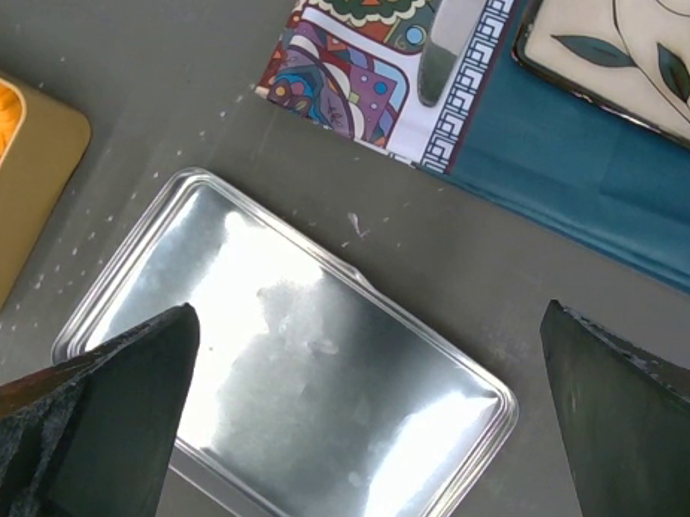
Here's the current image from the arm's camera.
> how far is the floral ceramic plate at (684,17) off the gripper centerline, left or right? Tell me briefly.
Around 14.1 centimeters right.
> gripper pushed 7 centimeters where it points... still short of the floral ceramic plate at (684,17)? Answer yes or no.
Yes.
